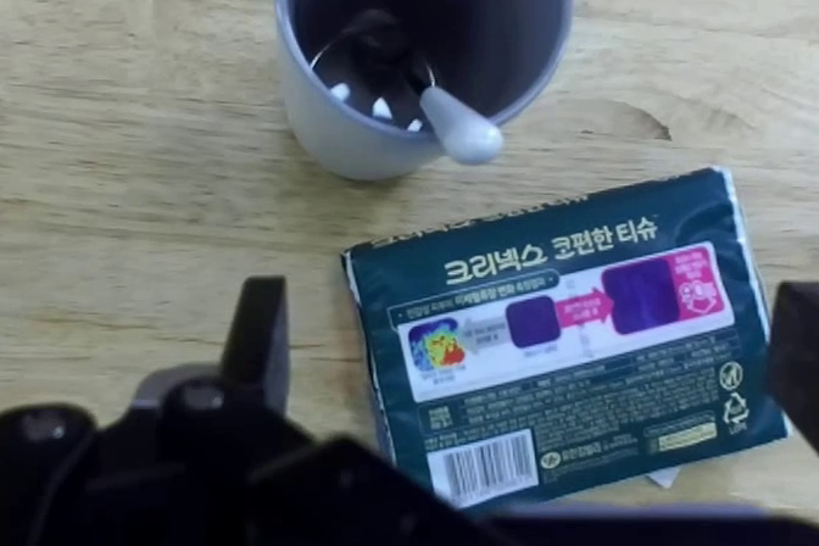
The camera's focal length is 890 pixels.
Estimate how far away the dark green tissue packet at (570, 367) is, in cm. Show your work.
True size ~ 10.8 cm
Edges: (536, 208), (596, 485)
Apparent size = sqrt((596 - 536)**2 + (485 - 208)**2) = 283 px
Distance from the camera = focal length * true size / apparent size = 890 * 10.8 / 283 = 34.0 cm
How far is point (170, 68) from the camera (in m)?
0.36
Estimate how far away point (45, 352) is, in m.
0.35
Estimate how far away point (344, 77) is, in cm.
36.5
